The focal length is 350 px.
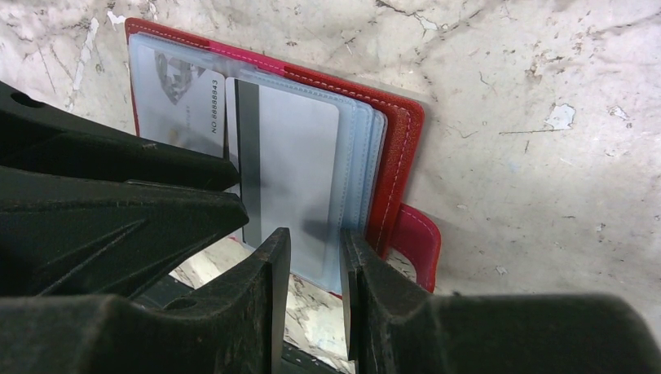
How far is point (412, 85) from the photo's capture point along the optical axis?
0.398 feet

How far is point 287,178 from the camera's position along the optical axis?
0.500ft

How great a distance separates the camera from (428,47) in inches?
4.50

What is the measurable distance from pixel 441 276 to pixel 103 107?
224mm

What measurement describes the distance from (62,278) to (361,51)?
0.13m

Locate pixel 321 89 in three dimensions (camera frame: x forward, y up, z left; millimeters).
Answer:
(136, 37, 3)

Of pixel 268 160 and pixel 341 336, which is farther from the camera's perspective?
pixel 341 336

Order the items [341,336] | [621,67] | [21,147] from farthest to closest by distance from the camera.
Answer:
[341,336]
[21,147]
[621,67]

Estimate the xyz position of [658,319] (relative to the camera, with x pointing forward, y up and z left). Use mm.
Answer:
(110, -42, -104)

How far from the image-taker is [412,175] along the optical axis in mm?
134

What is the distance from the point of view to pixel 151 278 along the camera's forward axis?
0.435ft

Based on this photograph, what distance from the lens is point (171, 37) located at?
16.6cm

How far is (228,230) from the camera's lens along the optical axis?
139 mm

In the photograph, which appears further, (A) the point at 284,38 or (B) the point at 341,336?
(B) the point at 341,336

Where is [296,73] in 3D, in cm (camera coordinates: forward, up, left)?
(13.8, 4.4, 1.3)

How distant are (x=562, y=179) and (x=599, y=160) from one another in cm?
1.1

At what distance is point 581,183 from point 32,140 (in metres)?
0.18

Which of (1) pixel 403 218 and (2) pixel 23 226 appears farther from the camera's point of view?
(1) pixel 403 218

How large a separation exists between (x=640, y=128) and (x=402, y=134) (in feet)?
0.22

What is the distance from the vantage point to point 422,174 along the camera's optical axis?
132 millimetres

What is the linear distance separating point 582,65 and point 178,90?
157 mm

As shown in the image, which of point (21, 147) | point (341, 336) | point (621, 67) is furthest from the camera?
point (341, 336)

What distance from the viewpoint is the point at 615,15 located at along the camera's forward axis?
89 mm
